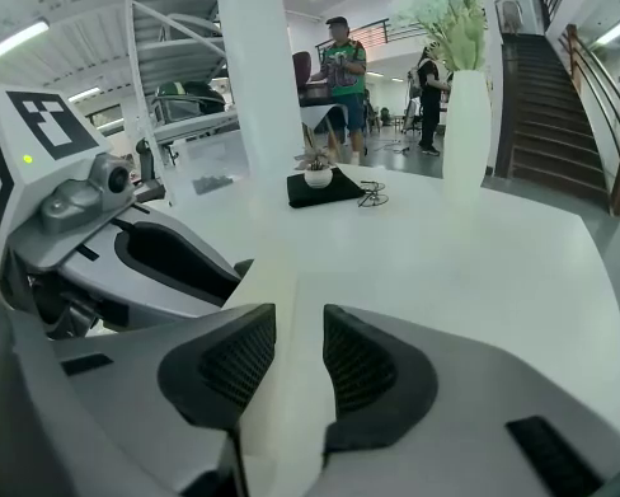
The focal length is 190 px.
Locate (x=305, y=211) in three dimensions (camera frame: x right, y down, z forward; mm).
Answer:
(-8, -65, 333)

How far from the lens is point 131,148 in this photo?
9.420ft

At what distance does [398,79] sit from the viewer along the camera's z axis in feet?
12.565

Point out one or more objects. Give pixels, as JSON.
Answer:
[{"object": "raised lid", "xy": [278, 314]}]

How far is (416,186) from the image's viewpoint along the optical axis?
0.362 metres

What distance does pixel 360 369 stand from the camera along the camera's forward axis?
0.083 meters

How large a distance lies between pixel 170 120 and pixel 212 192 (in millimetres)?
635

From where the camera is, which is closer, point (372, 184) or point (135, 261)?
point (135, 261)

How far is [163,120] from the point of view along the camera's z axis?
68.1 centimetres

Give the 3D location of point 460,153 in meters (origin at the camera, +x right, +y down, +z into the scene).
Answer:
(0.232, -0.134, 0.226)

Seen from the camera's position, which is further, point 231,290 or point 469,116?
point 469,116

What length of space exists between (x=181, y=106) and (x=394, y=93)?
19.359 feet

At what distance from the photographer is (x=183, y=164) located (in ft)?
2.831

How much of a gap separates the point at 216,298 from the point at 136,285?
0.152 feet

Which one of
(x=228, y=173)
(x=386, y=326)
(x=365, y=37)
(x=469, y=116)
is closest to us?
(x=386, y=326)

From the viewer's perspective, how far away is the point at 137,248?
0.105 metres

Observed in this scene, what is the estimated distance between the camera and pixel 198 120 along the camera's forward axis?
72.6 cm

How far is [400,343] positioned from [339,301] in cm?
10.9
